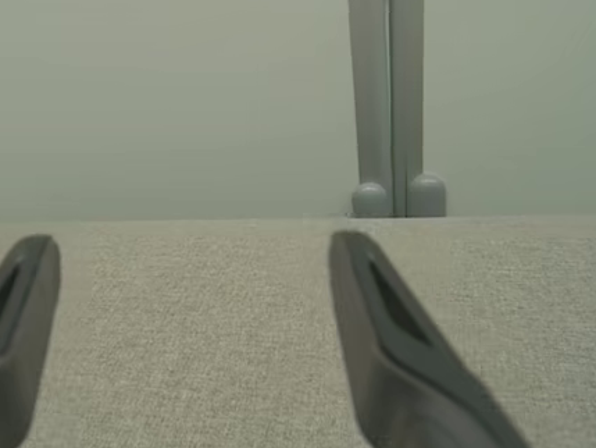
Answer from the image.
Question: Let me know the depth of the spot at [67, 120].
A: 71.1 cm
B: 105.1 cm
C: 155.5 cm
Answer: A

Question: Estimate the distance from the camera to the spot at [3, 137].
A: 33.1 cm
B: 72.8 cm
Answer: B

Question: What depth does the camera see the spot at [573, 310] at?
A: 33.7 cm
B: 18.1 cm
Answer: A

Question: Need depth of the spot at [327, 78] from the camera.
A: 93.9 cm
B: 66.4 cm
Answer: B

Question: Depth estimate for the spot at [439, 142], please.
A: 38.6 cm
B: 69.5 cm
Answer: B

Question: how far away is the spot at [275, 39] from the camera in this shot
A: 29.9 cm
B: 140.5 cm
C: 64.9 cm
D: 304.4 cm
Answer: C

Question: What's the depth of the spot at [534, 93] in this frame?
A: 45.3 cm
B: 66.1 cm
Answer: B

